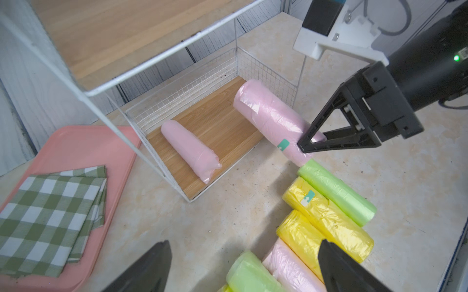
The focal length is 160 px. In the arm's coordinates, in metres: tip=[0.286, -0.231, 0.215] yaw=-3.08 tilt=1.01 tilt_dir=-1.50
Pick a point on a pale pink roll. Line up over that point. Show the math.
Pale pink roll: pixel (200, 157)
Going straight down, the gripper lands at: (242, 254)
Error right in the picture ≈ -0.072 m
Error up in the picture ≈ 0.142 m
Picture right, in the arm's axes = (cos(yaw), sin(yaw)) = (cos(-3.08), sin(-3.08)) = (-0.998, -0.062)
Picture up, in the arm's axes = (-sin(yaw), cos(yaw)) = (0.062, -0.998)
Move = error right × picture right + error up × picture up = -0.072 × (-0.998, -0.062) + 0.142 × (0.062, -0.998) = (0.081, -0.137) m
Goal = tip + move = (0.286, -0.231) + (0.081, -0.137) = (0.367, -0.368) m
Distance to move = √(0.081² + (-0.137)²) = 0.159 m
Lined up before the move (within 0.02 m)? 0.159 ≥ 0.02, so no
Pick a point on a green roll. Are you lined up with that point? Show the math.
Green roll: pixel (355, 206)
Going straight down, the gripper lands at: (242, 254)
Error right in the picture ≈ 0.177 m
Error up in the picture ≈ 0.062 m
Picture right, in the arm's axes = (cos(yaw), sin(yaw)) = (cos(-3.08), sin(-3.08)) = (-0.998, -0.062)
Picture up, in the arm's axes = (-sin(yaw), cos(yaw)) = (0.062, -0.998)
Move = error right × picture right + error up × picture up = 0.177 × (-0.998, -0.062) + 0.062 × (0.062, -0.998) = (-0.173, -0.073) m
Goal = tip + move = (0.286, -0.231) + (-0.173, -0.073) = (0.113, -0.304) m
Distance to move = √((-0.173)² + (-0.073)²) = 0.188 m
Lined up (within 0.02 m)? 0.188 ≥ 0.02, so no
